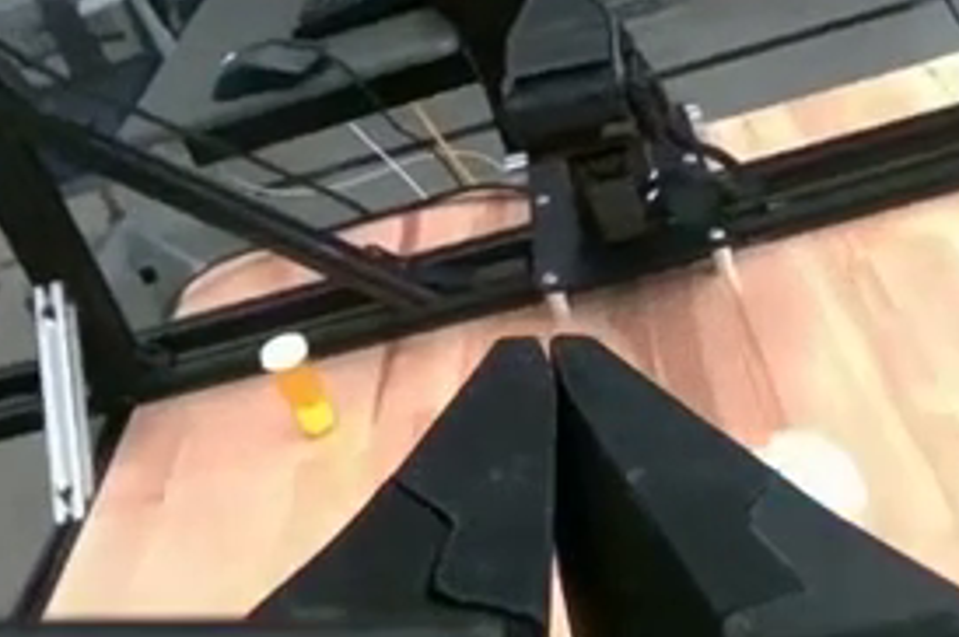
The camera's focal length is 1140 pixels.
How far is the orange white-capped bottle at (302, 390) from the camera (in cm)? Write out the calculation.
Actual size ≈ 6.5 cm
Edges: (276, 337), (323, 430)
Size in the image = √((323 - 276)² + (430 - 337)²) = 104 px
Distance from the camera = focal length · actual size / size in the image = 1140 · 6.5 / 104 = 71.2 cm
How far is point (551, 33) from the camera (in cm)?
68.2
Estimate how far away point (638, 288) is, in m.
0.714
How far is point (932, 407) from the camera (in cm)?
54.3
